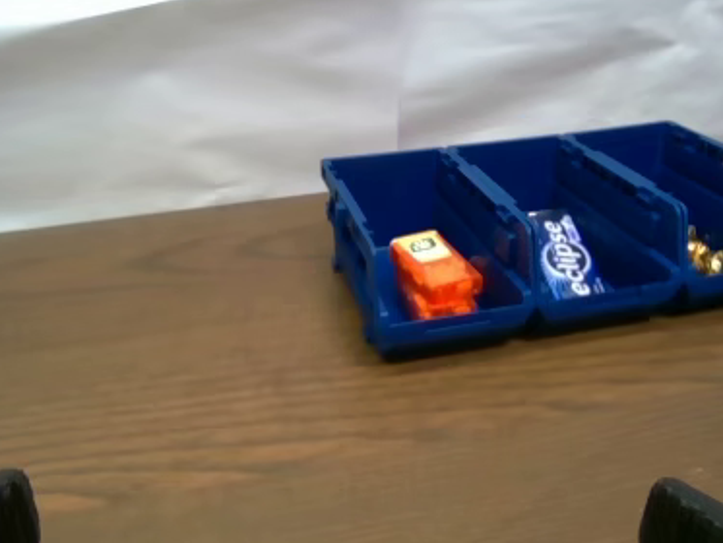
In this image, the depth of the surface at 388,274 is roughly 379 mm.
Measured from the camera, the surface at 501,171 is 517 mm away.
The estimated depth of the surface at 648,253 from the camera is 421 mm.
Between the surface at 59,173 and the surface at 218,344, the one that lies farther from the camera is the surface at 59,173.
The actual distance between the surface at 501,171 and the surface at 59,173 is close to 393 mm.
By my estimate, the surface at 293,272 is 498 mm from the camera.
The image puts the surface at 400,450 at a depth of 333 mm.
